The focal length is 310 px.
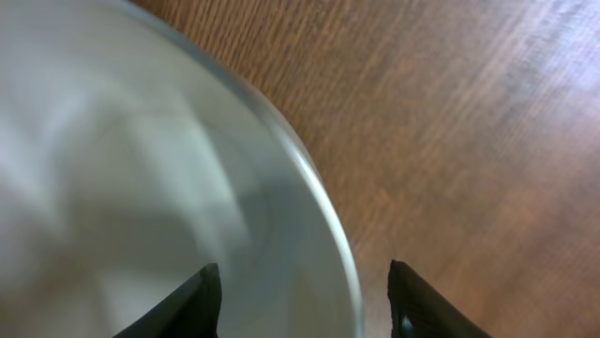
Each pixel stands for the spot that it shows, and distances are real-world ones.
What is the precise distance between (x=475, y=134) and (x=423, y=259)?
5.9 cm

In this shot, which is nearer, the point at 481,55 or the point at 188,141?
the point at 481,55

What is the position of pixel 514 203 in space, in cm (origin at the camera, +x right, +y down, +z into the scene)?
(8.8, 1.4, 12.2)

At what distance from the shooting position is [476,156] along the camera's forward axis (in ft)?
0.389

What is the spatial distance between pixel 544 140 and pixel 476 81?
0.035 m

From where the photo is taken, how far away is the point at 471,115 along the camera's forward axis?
4.49 inches

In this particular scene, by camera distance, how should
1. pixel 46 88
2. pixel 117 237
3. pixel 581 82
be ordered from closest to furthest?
pixel 581 82, pixel 46 88, pixel 117 237

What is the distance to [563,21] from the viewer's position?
0.331ft

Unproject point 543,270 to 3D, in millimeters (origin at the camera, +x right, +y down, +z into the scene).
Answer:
(106, 44, 130)

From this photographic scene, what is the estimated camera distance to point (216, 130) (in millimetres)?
126

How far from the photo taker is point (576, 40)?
102 mm

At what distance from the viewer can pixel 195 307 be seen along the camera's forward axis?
7.3 cm

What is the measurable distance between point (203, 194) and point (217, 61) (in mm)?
58

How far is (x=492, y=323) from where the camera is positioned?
0.141 meters

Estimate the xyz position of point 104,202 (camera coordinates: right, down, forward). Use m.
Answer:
(-0.092, 0.016, 0.144)

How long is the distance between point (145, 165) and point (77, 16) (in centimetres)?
6.3

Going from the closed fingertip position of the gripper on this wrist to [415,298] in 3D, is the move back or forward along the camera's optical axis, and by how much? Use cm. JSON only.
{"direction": "back", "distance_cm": 2.3}

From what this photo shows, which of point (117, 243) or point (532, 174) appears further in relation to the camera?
point (117, 243)

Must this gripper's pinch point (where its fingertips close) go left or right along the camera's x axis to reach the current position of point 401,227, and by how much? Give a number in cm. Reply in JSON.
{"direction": "right", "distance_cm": 4.6}

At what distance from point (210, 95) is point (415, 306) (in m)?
0.101

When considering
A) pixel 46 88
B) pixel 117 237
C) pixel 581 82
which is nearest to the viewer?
pixel 581 82

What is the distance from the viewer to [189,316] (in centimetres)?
7.0

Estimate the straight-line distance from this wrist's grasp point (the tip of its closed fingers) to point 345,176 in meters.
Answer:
0.050

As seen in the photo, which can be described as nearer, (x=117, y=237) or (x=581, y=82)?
(x=581, y=82)

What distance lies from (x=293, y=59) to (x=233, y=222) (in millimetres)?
75

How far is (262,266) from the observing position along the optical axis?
14.4 centimetres

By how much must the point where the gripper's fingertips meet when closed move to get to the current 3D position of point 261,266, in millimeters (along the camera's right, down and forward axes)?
(-17, 12, 50)
